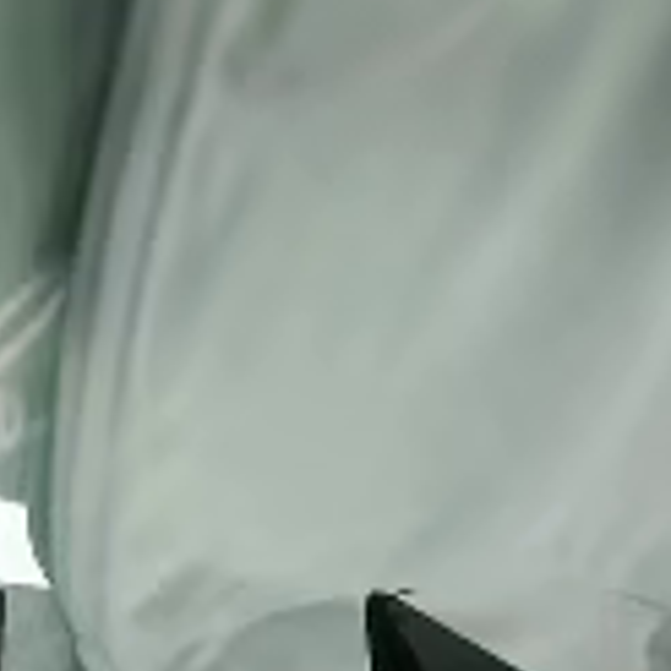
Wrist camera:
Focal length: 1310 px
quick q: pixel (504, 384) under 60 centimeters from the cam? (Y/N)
Y
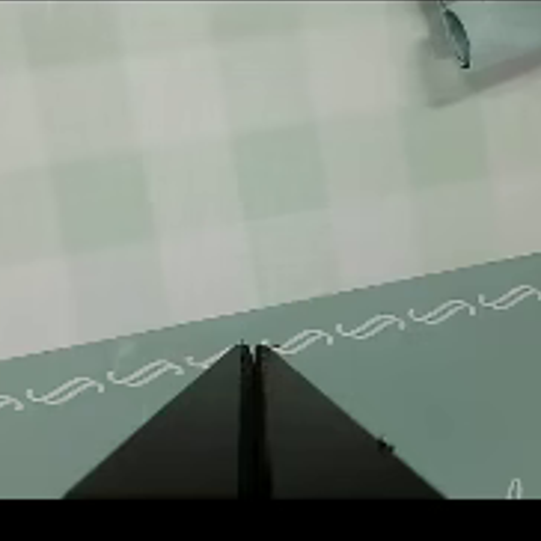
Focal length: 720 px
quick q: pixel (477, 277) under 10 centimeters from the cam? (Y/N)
N
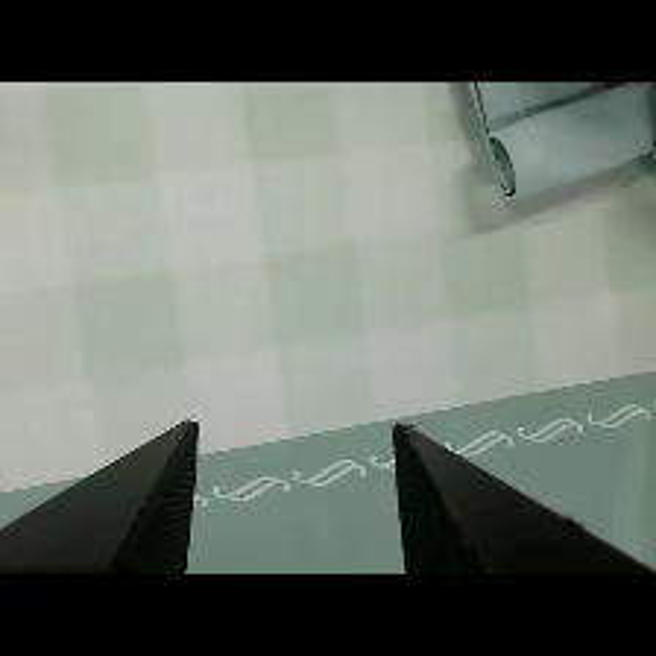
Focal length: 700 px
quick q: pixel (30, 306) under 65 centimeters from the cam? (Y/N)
Y
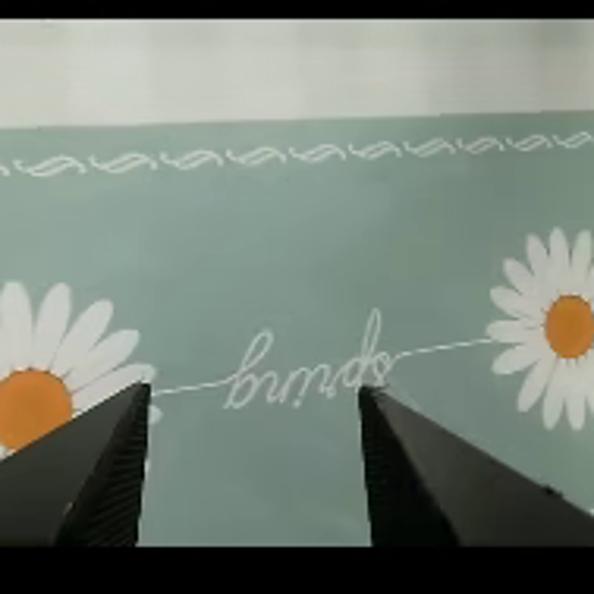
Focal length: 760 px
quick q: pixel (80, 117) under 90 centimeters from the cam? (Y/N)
Y
